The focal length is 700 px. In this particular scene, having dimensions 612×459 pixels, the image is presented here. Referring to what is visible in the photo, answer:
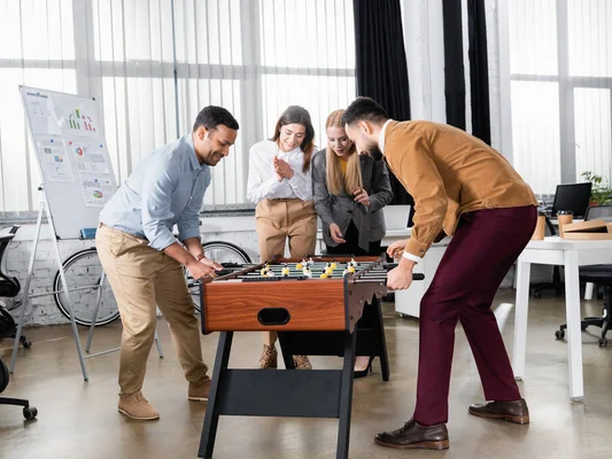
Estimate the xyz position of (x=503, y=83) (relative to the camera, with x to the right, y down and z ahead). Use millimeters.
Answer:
(2084, -1545, 7390)

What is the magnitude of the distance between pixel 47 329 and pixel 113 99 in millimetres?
2099

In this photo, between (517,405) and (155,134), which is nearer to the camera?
(517,405)

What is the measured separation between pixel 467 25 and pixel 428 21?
16.9 inches

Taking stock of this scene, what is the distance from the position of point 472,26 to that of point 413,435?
5456mm

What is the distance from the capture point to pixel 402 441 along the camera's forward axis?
274 cm

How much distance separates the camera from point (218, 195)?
6.56 m

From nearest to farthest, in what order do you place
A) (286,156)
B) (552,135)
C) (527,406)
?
(527,406), (286,156), (552,135)

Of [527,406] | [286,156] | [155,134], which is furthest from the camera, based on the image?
[155,134]

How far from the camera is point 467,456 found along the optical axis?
8.66 ft

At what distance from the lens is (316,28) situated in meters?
6.77

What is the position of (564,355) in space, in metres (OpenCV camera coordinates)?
(1.58, 0.77, 4.28)

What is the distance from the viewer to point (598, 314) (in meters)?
5.62

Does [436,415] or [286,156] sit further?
[286,156]

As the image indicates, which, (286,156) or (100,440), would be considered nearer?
(100,440)

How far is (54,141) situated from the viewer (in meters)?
4.65

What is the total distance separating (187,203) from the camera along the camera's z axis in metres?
3.38

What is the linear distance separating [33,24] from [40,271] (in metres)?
2.14

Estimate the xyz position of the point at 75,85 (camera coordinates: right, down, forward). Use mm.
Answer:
(-2032, -1269, 6180)

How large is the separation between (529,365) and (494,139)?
3786 millimetres

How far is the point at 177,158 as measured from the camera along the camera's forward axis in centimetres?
313

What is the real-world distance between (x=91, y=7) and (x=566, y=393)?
5.03 meters

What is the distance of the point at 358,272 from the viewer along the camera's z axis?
2745mm
